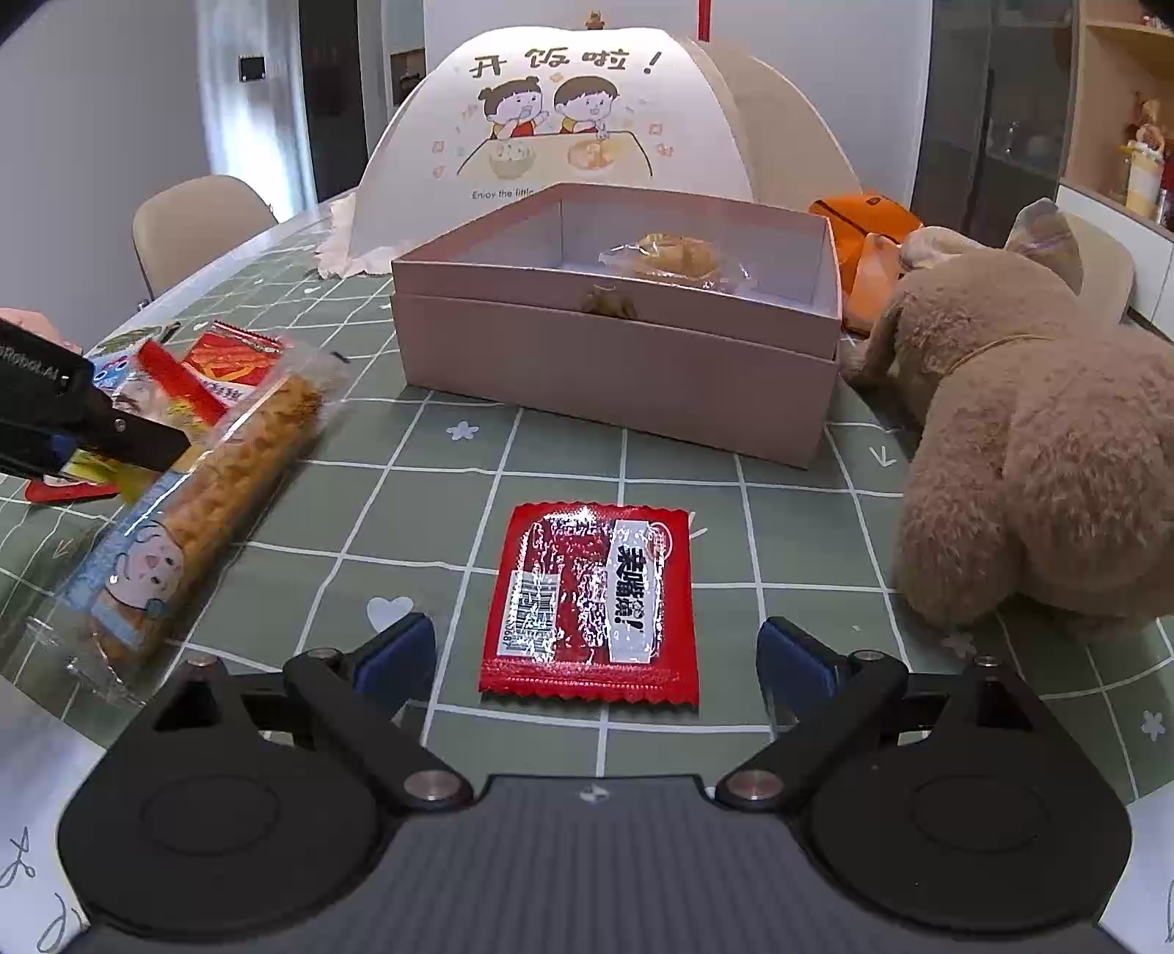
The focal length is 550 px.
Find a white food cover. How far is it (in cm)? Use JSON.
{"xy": [588, 125], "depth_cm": 39.4}
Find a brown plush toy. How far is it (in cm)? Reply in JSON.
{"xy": [1028, 441], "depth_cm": 10.7}
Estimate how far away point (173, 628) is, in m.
0.154
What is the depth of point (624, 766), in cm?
13.1
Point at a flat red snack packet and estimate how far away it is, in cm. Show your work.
Position in the image: (588, 610)
Edge pixels: (493, 596), (692, 608)
Size in pixels = √((692 − 493)² + (608 − 596)²) = 199 px
Actual size ≈ 6.0 cm
Distance = focal length × actual size / size in pixels = 550 × 6.0 / 199 = 16.6 cm
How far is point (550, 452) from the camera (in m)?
0.228
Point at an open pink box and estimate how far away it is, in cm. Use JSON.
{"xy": [617, 346], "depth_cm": 21.5}
